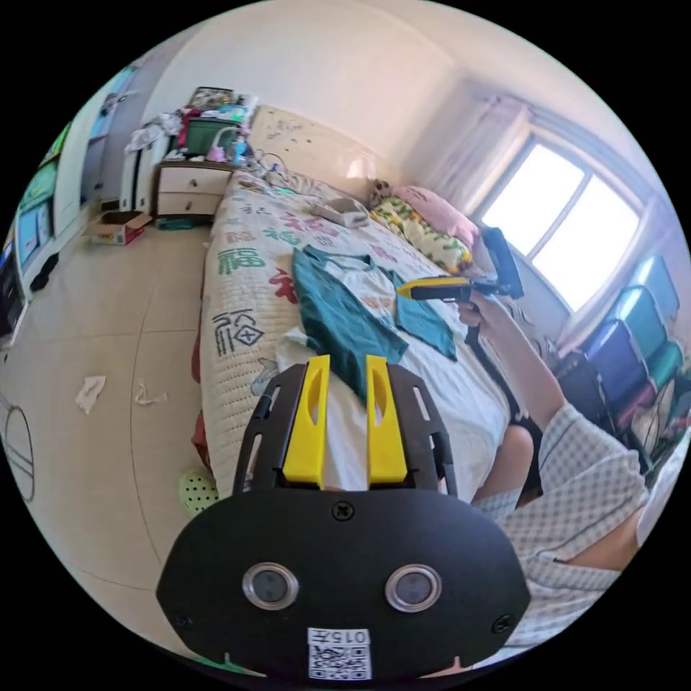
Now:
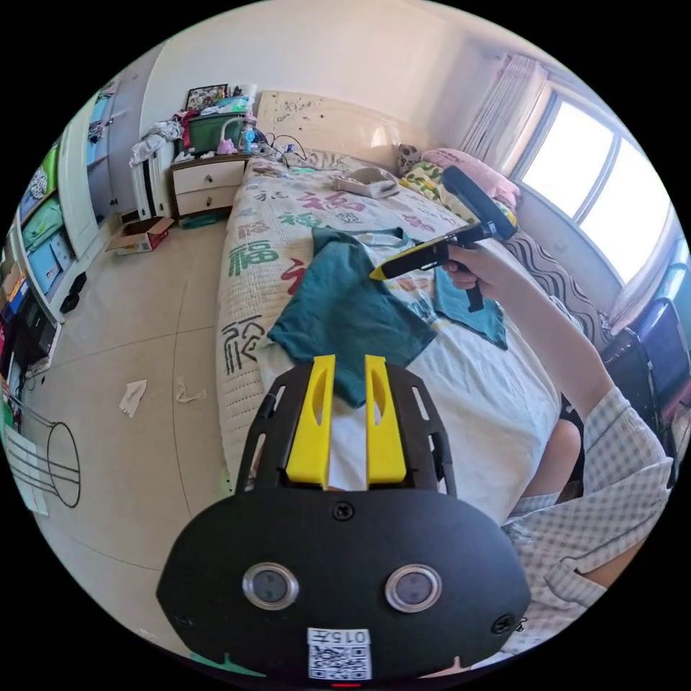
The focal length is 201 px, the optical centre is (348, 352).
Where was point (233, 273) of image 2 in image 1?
[223, 271]
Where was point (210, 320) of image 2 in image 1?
[177, 323]
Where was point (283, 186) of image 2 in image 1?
[266, 203]
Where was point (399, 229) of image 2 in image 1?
[368, 256]
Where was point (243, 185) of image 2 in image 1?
[228, 195]
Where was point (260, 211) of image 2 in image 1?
[246, 222]
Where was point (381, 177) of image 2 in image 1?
[355, 208]
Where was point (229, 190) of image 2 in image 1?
[210, 198]
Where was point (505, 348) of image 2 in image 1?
[455, 360]
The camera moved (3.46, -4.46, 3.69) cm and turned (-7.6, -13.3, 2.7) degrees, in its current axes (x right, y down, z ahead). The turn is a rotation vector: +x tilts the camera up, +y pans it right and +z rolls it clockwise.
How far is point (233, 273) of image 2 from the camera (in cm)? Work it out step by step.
In image 1: (223, 271)
Lens distortion: too large to triangulate
Depth by eye ~ 28.8 cm
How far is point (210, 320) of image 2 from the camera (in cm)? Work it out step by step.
In image 1: (177, 323)
Lens distortion: too large to triangulate
Depth by eye ~ 71.6 cm
